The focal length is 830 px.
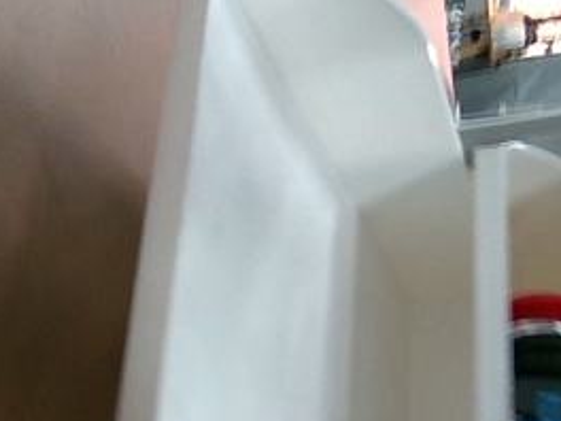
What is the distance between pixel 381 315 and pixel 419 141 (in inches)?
3.73

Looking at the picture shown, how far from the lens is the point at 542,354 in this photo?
1.122ft

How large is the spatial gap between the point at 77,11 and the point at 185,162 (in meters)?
0.146

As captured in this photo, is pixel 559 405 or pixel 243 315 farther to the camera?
pixel 559 405

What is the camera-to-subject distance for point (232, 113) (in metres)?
0.291

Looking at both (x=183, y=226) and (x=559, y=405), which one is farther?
(x=559, y=405)

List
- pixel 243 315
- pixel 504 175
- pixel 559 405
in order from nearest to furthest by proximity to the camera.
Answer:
pixel 243 315 < pixel 559 405 < pixel 504 175

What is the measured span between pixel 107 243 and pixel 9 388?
3.66 inches

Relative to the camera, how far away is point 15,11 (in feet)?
1.007

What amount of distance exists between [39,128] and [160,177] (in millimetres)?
102

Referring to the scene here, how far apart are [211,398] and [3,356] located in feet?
0.262

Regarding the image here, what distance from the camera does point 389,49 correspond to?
342mm

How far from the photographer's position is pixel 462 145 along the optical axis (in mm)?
395

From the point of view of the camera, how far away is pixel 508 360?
343 mm

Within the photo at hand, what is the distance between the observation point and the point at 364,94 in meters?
0.359

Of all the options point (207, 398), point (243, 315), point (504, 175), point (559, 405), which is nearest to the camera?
point (207, 398)

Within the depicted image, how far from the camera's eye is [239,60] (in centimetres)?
30.6

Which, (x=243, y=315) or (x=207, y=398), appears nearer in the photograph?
(x=207, y=398)

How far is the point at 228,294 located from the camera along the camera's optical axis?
0.280 meters

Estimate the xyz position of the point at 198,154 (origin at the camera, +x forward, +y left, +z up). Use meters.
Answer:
(0.246, 0.025, 0.016)

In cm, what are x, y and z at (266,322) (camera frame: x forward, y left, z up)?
(30.8, 0.6, -4.2)

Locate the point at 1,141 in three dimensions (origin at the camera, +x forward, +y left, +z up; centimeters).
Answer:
(29.1, 10.1, 2.5)

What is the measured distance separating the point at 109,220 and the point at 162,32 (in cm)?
11.6
